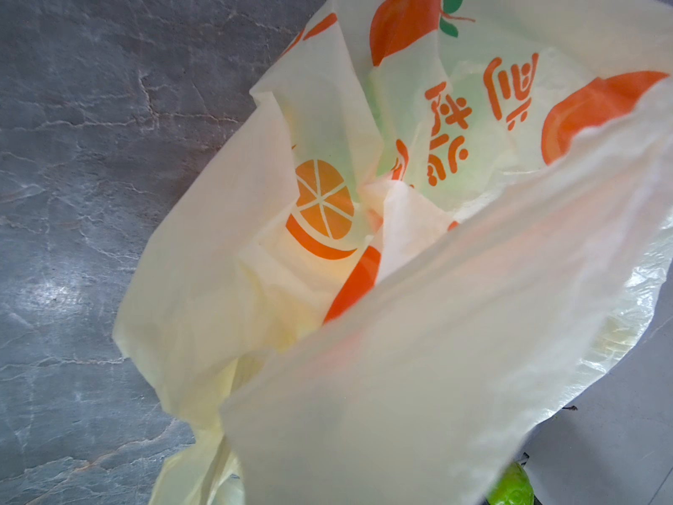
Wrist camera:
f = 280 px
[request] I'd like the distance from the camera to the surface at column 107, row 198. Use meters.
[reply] 0.120 m.
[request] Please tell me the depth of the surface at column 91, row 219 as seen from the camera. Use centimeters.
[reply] 11.9 cm.
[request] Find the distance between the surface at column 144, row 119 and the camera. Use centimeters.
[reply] 11.7 cm.
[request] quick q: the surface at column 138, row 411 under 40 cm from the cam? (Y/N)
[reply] Y.
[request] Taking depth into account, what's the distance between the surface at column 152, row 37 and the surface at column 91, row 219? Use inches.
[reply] 3.1 in.
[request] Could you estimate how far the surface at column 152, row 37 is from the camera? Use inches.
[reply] 4.3 in.
